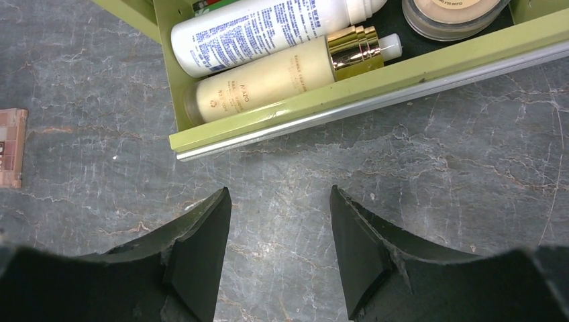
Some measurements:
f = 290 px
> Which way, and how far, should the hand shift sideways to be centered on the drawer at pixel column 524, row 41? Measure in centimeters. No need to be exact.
12 centimeters to the right.
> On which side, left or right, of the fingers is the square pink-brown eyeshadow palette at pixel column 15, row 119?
Left.
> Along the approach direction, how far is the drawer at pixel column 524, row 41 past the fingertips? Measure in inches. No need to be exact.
2 inches.
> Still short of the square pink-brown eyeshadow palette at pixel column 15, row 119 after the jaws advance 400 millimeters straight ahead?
No.
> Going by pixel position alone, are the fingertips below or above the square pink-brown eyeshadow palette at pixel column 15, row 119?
Below.
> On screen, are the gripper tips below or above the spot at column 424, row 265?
Above.
